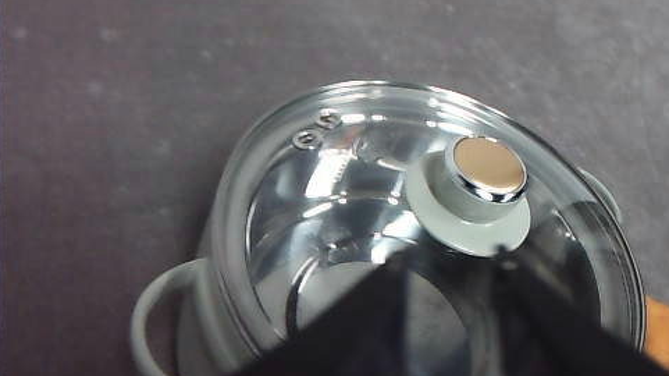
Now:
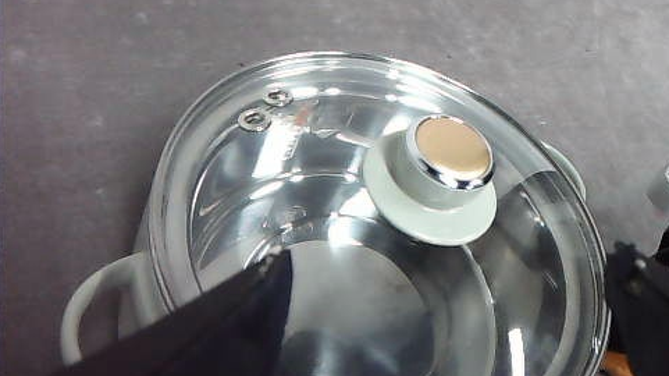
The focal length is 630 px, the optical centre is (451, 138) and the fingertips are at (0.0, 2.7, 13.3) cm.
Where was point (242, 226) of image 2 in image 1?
[294, 243]
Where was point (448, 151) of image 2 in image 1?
[484, 167]
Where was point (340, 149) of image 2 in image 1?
[383, 174]
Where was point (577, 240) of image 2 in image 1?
[611, 258]
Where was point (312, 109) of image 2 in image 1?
[359, 134]
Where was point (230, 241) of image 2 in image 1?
[281, 258]
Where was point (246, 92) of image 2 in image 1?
[301, 117]
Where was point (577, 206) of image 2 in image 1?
[612, 227]
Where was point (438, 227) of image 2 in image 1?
[475, 239]
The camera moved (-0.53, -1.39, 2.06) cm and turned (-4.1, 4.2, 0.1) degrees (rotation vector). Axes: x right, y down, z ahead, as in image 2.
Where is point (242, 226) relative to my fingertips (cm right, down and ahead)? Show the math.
In image 1: (294, 243)
Lens distortion: small
Corrected for the turn = (294, 243) rotated by (4.1, -4.2, -0.1) degrees = (246, 199)
Parallax in y = 199 - 226 = -27 px
Pixels from centre = 199 - 138 = 61 px
Depth = (focal length · move down - pixels from centre · move ahead) / parallax = (630 · (-1.39) - 61 · 2.06) / (-27) = (-875.7 - 125.66) / (-27) = -1001.36 / (-27) = 37.1 cm
Right of the camera = (x - centre x) · depth / focal length = (242 - 451) · 37.1 / 630 = -12.3 cm
Down from the camera = (y - centre y) · depth / focal length = (226 - 138) · 37.1 / 630 = 5.2 cm
Offset = (right, down, depth) - fingertips = (-12.3, 5.2, 37.1) - (0.0, 2.7, 13.3) = (-12.3, 2.5, 23.8) cm
Between the fingers? no
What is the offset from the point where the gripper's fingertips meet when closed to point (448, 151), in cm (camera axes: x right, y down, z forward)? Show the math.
In image 1: (484, 167)
Lens distortion: small
Corrected for the turn = (484, 167) rotated by (4.1, -4.2, -0.1) degrees = (438, 122)
Parallax in y = 122 - 151 = -29 px
Pixels from centre = 122 - 138 = -16 px
Depth = (focal length · move down - pixels from centre · move ahead) / parallax = (630 · (-1.39) - (-16) · 2.06) / (-29) = (-875.7 - (-32.96)) / (-29) = -842.74 / (-29) = 29.1 cm
Right of the camera = (x - centre x) · depth / focal length = (448 - 451) · 29.1 / 630 = -0.1 cm
Down from the camera = (y - centre y) · depth / focal length = (151 - 138) · 29.1 / 630 = 0.6 cm
Offset = (right, down, depth) - fingertips = (-0.1, 0.6, 29.1) - (0.0, 2.7, 13.3) = (-0.1, -2.1, 15.8) cm
Between the fingers? no
